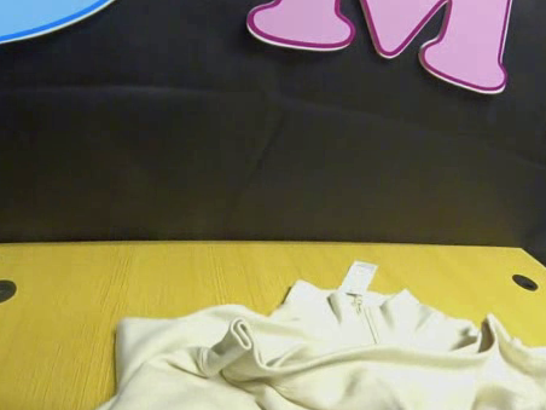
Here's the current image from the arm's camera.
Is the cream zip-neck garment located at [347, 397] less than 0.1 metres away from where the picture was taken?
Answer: no
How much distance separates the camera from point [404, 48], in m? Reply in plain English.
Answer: The distance from the camera to point [404, 48] is 0.406 metres.
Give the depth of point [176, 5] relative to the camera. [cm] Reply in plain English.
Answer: Along the camera's viewing axis, point [176, 5] is 33.6 centimetres out.
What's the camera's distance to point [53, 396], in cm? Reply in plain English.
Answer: From where the picture was taken, point [53, 396] is about 26.3 centimetres away.
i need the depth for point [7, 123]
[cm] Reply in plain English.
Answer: In this image, the depth of point [7, 123] is roughly 36.8 centimetres.
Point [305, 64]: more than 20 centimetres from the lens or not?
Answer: yes
